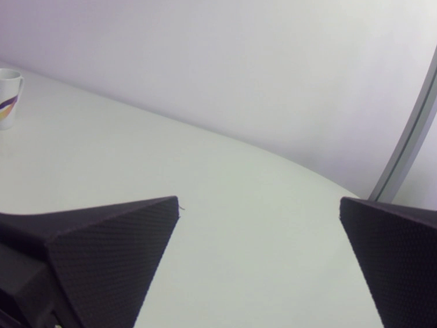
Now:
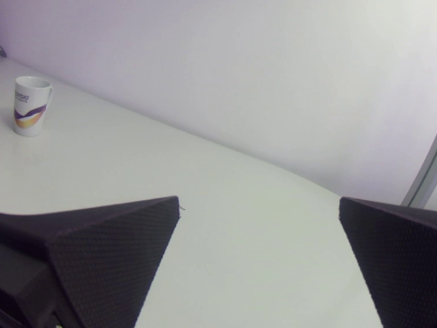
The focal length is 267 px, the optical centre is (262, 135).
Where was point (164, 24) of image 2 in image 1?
[134, 8]
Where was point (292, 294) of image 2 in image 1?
[269, 274]
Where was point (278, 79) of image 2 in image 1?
[249, 58]
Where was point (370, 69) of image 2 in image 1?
[343, 46]
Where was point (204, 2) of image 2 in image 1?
out of view
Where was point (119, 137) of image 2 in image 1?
[91, 124]
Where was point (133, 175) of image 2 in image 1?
[105, 161]
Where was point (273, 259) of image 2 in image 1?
[249, 239]
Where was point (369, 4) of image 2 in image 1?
out of view
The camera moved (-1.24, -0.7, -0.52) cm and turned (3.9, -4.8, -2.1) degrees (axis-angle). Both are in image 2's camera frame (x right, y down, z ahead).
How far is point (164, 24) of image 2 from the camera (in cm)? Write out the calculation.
Same point in image 1: (134, 8)
Lens distortion: too large to triangulate
Depth by eye ≈ 71.4 cm
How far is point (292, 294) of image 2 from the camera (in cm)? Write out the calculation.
Same point in image 1: (269, 274)
Lens distortion: too large to triangulate
Depth by eye ≈ 31.2 cm
